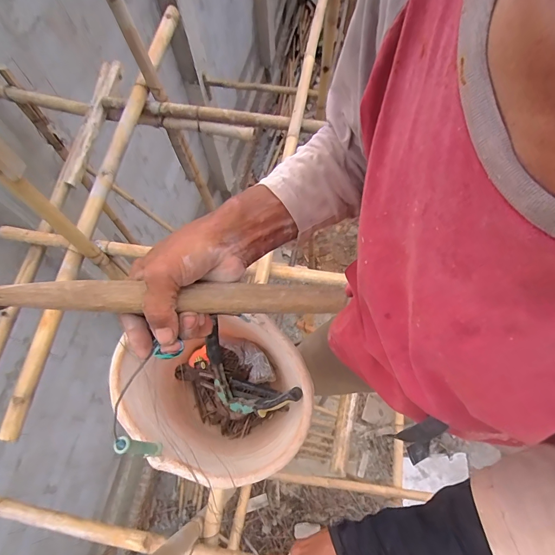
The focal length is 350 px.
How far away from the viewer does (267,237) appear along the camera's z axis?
0.352m

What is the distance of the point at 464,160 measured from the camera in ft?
0.612

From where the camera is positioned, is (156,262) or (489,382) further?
(156,262)

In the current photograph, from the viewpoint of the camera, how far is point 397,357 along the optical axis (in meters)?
0.346

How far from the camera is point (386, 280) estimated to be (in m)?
0.319

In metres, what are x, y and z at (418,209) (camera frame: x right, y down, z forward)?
(0.095, -0.044, 0.235)

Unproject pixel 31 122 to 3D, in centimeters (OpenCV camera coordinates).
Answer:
(-113.7, -70.1, 178.5)

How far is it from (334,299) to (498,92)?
8.46 inches

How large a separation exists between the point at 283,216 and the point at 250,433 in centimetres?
42.9

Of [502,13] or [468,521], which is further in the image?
[468,521]

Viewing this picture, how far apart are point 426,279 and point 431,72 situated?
12.4 centimetres

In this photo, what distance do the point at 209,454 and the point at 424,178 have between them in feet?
1.547

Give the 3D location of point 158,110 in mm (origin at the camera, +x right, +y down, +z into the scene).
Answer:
(-528, -732, 1699)

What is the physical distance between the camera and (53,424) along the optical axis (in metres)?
2.350

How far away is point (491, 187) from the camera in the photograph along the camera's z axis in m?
0.171

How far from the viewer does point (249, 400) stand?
56.1 centimetres

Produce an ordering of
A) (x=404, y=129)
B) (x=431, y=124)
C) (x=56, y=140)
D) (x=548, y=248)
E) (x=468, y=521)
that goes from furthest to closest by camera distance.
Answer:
(x=56, y=140) > (x=468, y=521) > (x=404, y=129) > (x=431, y=124) > (x=548, y=248)

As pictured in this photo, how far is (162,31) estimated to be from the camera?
1.770m

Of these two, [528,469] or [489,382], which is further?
[528,469]

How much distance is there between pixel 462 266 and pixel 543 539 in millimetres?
232

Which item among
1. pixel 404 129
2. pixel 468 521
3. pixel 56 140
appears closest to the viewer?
pixel 404 129

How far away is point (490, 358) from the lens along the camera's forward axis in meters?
0.221

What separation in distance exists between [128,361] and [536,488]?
1.647 ft
